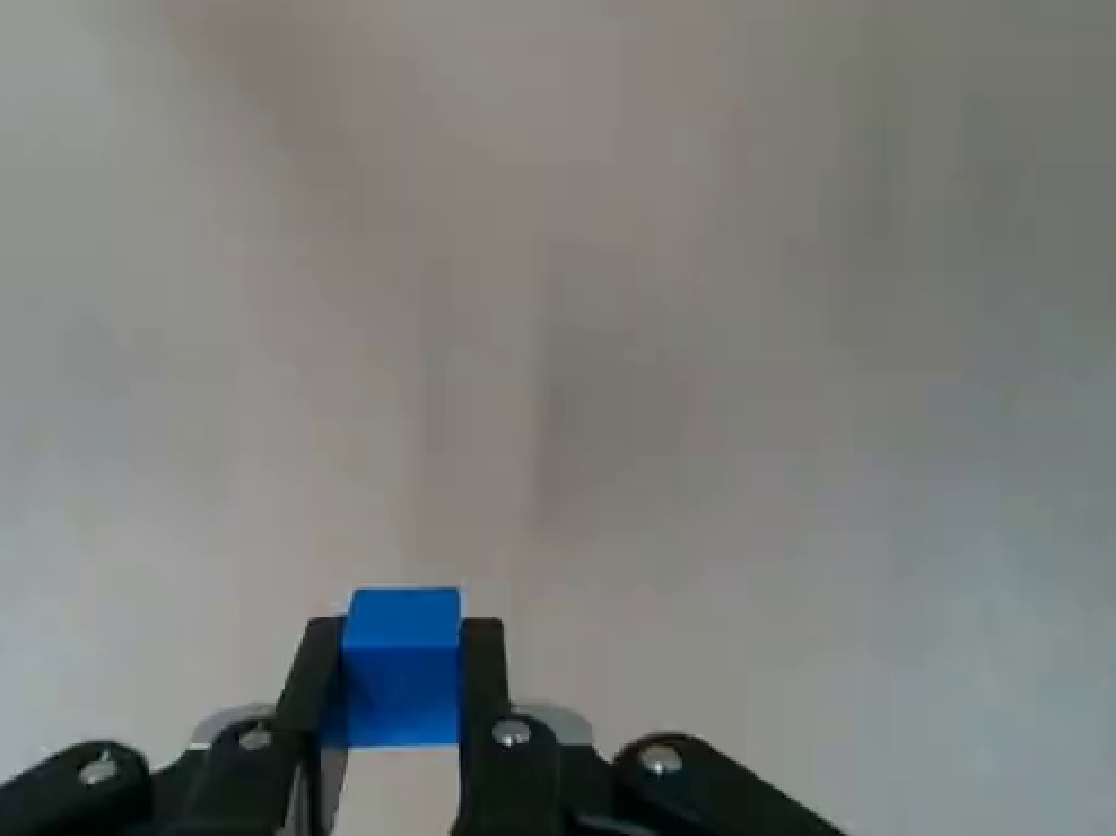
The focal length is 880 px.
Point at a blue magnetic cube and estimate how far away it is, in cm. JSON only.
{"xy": [403, 633], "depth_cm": 13.8}
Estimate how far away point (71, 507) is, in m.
0.232
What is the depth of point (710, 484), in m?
0.239
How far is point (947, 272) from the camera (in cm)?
24.4
